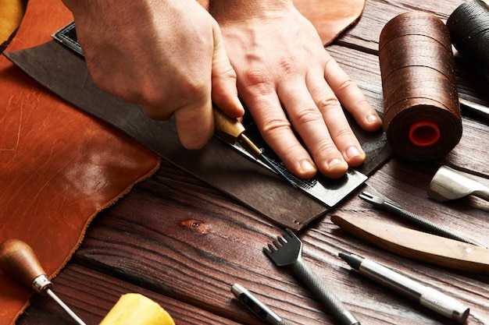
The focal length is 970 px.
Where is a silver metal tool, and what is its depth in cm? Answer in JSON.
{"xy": [415, 218], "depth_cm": 70.6}
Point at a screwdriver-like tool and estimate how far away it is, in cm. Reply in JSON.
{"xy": [240, 137], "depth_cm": 75.7}
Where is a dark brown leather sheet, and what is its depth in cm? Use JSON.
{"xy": [169, 146], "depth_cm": 77.9}
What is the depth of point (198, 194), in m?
0.741
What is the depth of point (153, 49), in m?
0.711
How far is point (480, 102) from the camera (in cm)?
80.4
